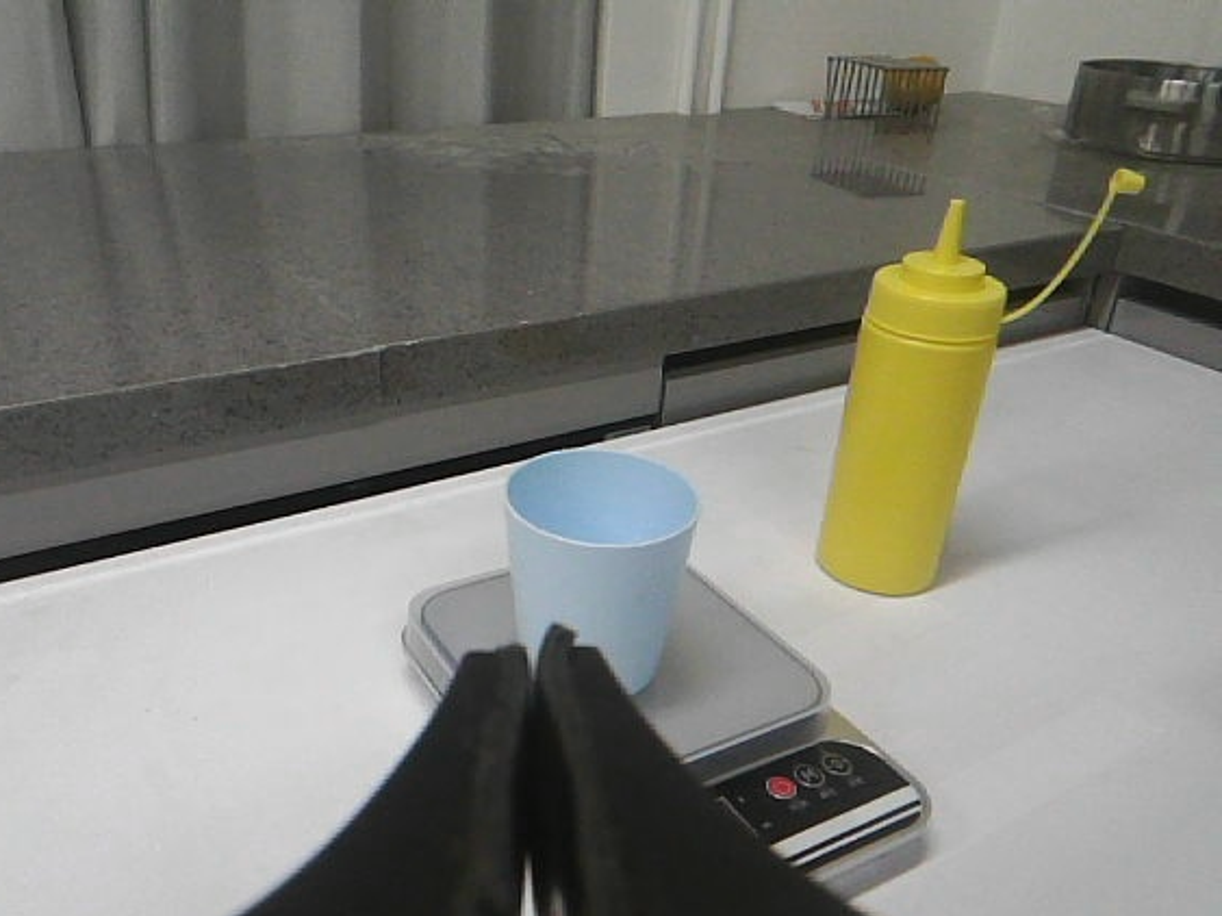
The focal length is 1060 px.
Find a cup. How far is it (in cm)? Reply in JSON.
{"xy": [602, 522], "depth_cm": 44.9}
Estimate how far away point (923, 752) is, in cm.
46.3
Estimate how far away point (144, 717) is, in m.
0.465
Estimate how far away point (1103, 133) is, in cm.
122.5
